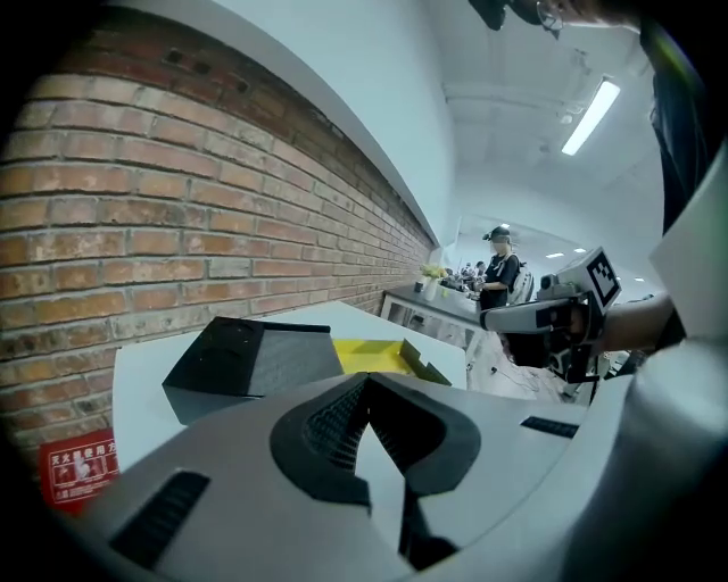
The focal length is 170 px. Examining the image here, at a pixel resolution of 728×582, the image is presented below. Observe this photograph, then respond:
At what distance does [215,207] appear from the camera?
300 mm

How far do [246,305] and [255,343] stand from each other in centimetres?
24.6

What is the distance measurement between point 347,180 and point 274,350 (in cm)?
68.6

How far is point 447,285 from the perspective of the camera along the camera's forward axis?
9.435ft

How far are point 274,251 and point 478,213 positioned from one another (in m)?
3.207

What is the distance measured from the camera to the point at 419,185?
3.319 ft

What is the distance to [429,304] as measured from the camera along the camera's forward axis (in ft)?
4.065

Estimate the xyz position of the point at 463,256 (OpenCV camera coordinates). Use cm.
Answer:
(263.4, -91.2, 418.0)

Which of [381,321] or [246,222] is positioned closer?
[246,222]

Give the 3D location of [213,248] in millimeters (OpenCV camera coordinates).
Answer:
(-360, -100, 325)

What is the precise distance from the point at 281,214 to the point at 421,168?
3.261 ft

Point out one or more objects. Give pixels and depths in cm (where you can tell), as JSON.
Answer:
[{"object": "person", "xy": [501, 267]}, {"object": "sleeve", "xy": [246, 362], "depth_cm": 21.1}]

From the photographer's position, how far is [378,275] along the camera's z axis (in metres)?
1.182

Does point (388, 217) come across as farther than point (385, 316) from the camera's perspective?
No

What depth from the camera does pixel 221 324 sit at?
0.269 m

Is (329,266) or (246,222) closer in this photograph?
(246,222)

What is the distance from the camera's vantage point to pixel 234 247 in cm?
37.2

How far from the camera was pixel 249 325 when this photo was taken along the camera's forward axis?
30.2cm
